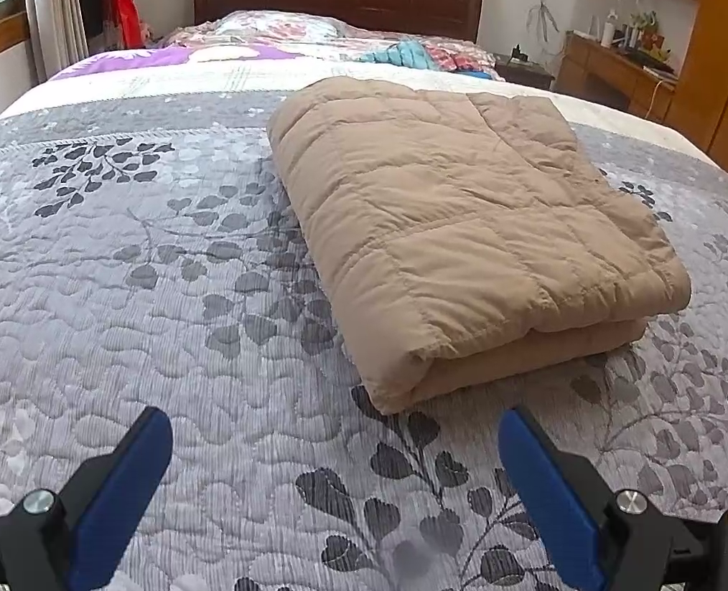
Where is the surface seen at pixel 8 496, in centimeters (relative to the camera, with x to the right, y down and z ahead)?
(-19.3, 11.2, 16.1)

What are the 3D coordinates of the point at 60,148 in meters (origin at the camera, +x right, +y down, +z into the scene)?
(-0.373, -0.184, 0.426)

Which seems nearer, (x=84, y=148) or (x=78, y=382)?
(x=78, y=382)

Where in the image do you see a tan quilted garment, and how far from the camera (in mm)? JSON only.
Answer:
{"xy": [469, 227], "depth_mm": 236}

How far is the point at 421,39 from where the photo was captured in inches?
92.01

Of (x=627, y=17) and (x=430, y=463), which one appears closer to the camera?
(x=430, y=463)

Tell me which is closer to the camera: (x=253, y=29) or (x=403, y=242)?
(x=403, y=242)

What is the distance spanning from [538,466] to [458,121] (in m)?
0.312

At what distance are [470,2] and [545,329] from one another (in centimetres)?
299.9

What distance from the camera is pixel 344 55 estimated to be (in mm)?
1674

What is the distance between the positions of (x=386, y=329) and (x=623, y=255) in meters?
0.157

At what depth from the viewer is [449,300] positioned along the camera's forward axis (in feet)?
0.667

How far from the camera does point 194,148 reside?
43.4 centimetres

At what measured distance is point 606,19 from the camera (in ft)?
8.093

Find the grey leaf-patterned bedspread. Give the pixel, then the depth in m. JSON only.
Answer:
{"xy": [82, 291], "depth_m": 0.273}

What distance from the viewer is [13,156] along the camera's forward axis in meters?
0.410

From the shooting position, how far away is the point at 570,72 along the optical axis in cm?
267.0

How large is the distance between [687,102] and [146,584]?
8.595ft

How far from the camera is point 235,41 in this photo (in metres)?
1.832
